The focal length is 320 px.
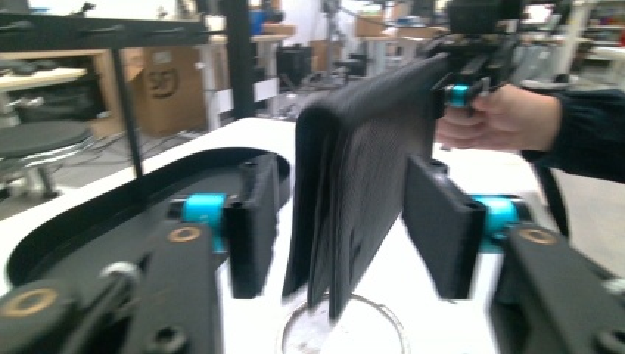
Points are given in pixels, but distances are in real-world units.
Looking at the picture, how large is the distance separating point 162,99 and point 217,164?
223.6 cm

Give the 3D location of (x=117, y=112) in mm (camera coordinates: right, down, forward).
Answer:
(-1525, -502, 2479)

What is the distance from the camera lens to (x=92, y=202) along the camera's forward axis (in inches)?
12.54

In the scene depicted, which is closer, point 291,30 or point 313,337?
point 313,337

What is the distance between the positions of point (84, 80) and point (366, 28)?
2161 mm

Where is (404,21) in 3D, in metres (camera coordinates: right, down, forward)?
(0.712, -1.207, 2.466)

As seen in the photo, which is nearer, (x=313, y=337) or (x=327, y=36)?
(x=313, y=337)

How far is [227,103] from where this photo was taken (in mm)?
2150

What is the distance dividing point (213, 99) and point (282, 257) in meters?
2.008

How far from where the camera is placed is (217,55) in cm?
223.7

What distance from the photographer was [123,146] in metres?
2.332

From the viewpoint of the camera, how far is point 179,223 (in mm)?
74

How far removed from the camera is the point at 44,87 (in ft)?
6.551

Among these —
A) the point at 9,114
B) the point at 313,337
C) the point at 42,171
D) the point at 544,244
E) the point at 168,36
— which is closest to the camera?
the point at 544,244

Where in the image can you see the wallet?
(361, 170)

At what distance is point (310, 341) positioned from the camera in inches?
8.45

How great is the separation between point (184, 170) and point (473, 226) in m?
0.406

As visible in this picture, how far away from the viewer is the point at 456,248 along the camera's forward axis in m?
0.078
